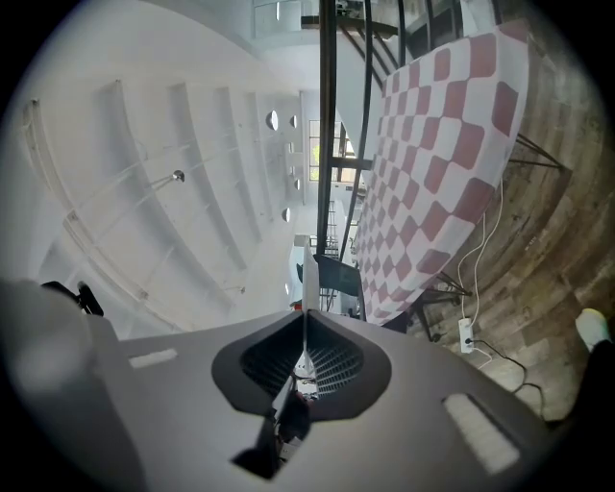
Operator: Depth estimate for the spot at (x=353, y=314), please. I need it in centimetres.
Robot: The camera sees the spot at (x=353, y=314) at a depth of 138.7 centimetres.
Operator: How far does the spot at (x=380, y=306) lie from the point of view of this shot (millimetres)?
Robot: In this image, the depth of the spot at (x=380, y=306) is roughly 586 millimetres.
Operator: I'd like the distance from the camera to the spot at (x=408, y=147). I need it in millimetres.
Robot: The range from the camera to the spot at (x=408, y=147) is 382 millimetres.
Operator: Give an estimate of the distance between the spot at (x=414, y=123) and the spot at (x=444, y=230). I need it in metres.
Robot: The distance separating the spot at (x=414, y=123) and the spot at (x=444, y=230) is roughly 0.354 metres.
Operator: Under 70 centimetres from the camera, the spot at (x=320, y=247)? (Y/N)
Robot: N
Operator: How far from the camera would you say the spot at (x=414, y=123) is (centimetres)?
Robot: The depth of the spot at (x=414, y=123) is 32.2 centimetres.
